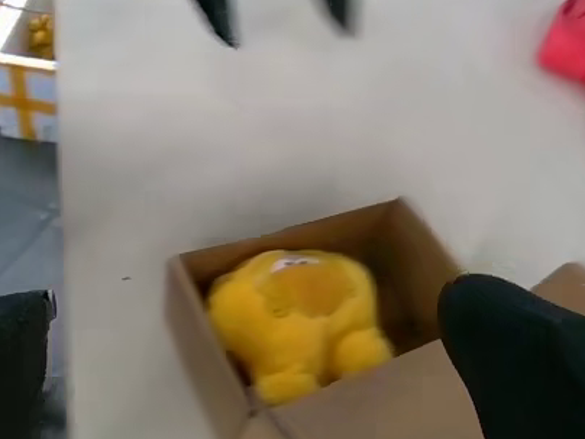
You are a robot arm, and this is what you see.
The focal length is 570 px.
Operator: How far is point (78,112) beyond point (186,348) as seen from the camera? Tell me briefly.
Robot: Point (78,112) is 12.7 cm farther back.
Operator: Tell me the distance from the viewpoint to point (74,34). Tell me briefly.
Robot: Looks like 48.7 cm.
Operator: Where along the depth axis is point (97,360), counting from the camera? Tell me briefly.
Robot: Maybe 28.8 cm.
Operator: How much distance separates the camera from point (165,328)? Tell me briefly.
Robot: Depth: 31.2 cm.
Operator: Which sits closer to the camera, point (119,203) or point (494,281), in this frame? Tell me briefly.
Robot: Point (494,281).
